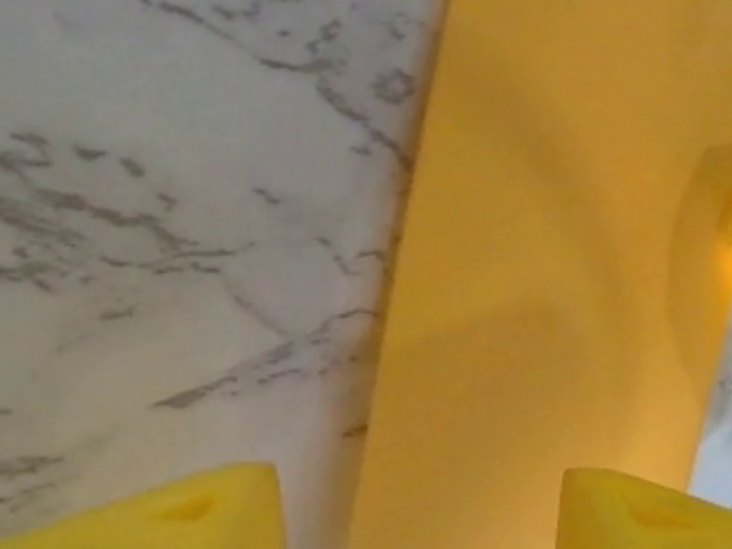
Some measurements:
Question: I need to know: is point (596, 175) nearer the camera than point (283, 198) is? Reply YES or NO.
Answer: NO

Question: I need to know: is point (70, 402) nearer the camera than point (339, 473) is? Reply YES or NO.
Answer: YES

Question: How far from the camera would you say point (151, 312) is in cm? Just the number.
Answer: 8.6

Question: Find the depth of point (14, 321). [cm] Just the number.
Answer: 7.8

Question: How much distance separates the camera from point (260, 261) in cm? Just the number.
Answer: 9.2

